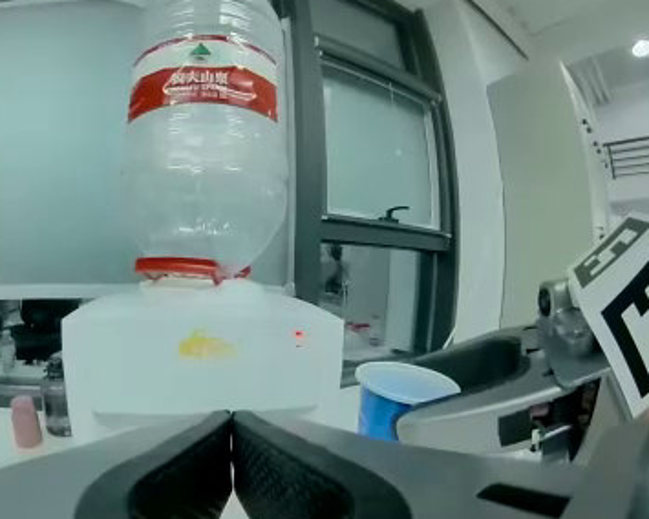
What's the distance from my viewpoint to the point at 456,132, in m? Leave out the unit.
1.51
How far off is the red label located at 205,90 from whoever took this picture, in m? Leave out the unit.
0.26
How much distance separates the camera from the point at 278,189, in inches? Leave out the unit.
14
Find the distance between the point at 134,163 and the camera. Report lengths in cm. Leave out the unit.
26
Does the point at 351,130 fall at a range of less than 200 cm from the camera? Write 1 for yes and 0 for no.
1
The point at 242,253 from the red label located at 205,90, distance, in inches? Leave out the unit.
8
